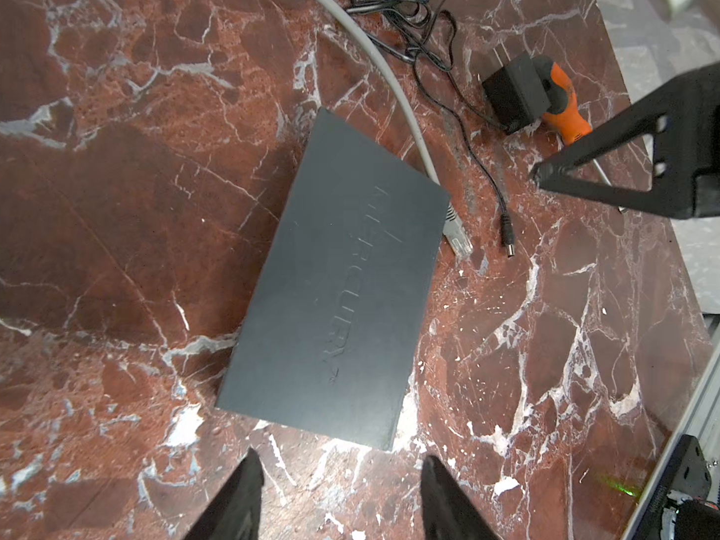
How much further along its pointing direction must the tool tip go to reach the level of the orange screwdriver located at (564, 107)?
26.7 cm

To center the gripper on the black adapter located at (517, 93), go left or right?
Right

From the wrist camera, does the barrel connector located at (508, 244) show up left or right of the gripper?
Right

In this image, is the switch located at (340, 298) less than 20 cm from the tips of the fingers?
Yep

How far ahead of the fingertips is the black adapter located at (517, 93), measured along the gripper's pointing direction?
24.3 cm

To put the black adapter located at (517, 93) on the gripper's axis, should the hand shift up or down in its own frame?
Up

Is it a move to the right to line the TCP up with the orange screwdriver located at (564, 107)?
Yep

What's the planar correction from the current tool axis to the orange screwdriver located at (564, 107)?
Right: 20.3 cm / up: 8.6 cm

